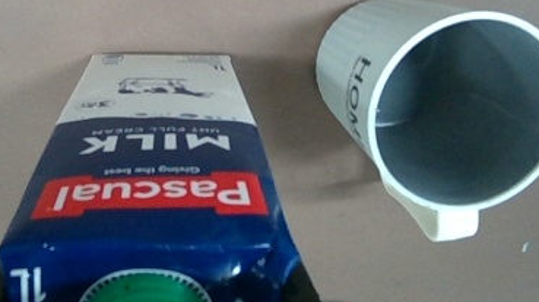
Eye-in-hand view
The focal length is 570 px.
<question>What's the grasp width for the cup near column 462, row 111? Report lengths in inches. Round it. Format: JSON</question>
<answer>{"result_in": 3}</answer>
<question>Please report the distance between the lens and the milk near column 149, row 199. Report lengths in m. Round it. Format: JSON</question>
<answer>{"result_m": 0.14}</answer>
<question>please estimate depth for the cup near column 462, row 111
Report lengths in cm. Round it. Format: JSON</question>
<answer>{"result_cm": 29}</answer>
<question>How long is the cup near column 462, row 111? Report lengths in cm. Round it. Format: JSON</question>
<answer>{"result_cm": 11}</answer>
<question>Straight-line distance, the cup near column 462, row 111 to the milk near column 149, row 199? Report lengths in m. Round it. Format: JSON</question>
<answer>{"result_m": 0.21}</answer>
